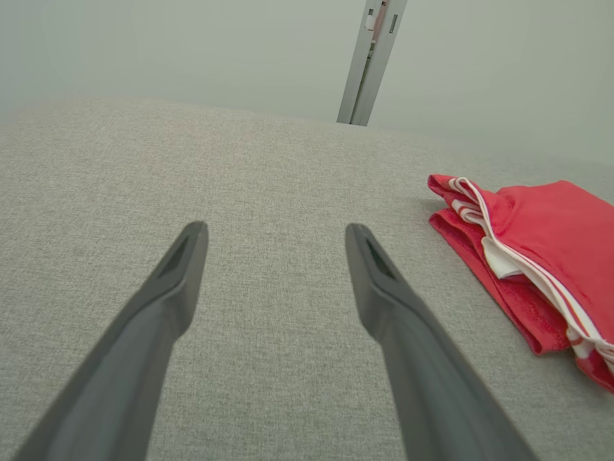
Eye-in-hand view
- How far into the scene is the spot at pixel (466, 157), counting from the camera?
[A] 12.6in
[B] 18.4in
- B
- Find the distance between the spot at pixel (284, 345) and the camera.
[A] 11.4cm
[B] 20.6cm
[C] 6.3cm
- B
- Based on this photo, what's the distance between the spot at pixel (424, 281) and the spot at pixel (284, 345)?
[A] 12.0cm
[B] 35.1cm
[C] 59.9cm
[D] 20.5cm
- A
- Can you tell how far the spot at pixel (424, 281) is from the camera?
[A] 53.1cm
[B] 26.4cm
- B
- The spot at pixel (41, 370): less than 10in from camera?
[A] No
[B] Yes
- B
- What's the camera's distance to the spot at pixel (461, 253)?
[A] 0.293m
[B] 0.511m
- A
